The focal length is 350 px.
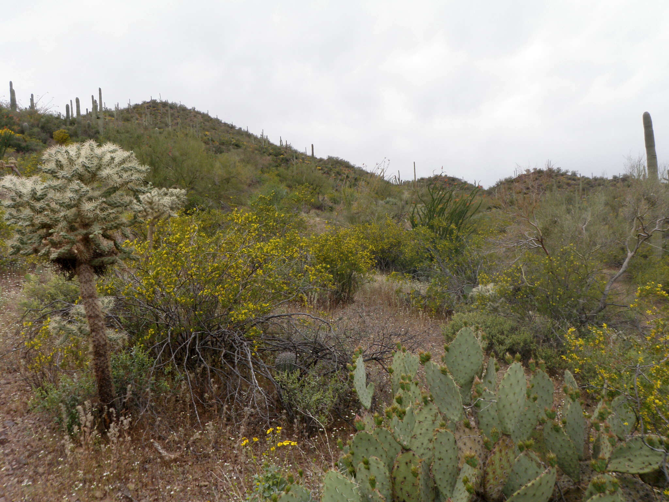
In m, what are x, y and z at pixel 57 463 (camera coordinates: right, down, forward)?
(-1.97, 1.51, 2.52)

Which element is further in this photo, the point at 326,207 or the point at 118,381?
the point at 326,207

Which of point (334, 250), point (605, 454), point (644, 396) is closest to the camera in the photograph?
point (605, 454)

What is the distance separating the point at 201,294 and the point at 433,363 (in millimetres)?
2470

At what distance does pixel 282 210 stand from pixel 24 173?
7.08 meters

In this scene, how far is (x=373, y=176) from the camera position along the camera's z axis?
2027 centimetres

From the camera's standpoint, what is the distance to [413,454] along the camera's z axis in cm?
165

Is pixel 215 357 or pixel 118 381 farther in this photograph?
pixel 215 357

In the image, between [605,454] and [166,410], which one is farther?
[166,410]

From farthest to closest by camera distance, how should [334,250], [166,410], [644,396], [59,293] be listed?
1. [334,250]
2. [59,293]
3. [166,410]
4. [644,396]

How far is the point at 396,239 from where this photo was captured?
9391 millimetres

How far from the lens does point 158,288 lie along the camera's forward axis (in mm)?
3541

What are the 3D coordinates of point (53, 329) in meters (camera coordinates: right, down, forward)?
(-2.31, 0.65, 2.91)

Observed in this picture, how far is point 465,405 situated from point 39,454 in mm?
3057

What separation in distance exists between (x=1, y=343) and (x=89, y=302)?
259 centimetres

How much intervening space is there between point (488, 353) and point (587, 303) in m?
1.58

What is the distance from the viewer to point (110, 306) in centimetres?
298

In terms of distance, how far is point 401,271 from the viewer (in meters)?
9.17

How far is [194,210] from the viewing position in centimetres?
1117

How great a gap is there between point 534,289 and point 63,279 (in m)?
6.51

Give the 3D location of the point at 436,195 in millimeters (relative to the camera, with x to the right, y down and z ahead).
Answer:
(3733, -2043, 12977)

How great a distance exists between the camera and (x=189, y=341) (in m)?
3.32

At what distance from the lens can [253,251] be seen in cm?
400
